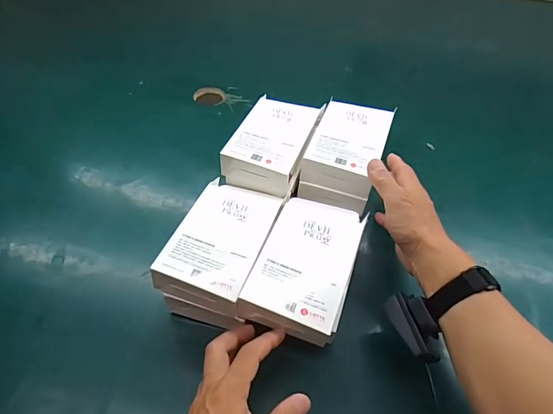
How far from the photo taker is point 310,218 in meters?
0.457

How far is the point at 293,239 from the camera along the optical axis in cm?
43.8

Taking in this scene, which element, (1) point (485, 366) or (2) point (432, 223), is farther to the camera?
(2) point (432, 223)

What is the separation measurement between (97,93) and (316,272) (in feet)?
1.785

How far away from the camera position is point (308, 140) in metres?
0.536

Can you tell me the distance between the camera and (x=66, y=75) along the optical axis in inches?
27.81

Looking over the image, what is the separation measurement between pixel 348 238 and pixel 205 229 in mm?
159

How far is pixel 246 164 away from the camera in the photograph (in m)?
0.522

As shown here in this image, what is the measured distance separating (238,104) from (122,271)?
367 mm

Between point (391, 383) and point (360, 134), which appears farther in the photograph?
point (360, 134)

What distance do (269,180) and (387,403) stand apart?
28.9cm

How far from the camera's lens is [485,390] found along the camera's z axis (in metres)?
0.320

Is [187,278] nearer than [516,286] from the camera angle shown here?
Yes

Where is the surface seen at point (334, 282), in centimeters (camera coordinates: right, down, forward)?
(5.8, 7.6, 40.1)

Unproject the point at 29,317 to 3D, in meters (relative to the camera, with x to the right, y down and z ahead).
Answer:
(-0.299, 0.134, 0.477)

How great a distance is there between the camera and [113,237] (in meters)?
0.538

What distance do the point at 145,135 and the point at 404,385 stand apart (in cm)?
53.8

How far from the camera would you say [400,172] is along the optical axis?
49.3cm

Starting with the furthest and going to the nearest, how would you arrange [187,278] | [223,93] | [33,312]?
[223,93] → [33,312] → [187,278]

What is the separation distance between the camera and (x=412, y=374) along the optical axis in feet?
1.374

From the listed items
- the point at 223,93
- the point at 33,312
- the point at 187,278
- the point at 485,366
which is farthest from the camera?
the point at 223,93

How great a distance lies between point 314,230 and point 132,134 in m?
0.395

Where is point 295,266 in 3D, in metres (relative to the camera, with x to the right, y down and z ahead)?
(0.020, 0.062, 0.413)
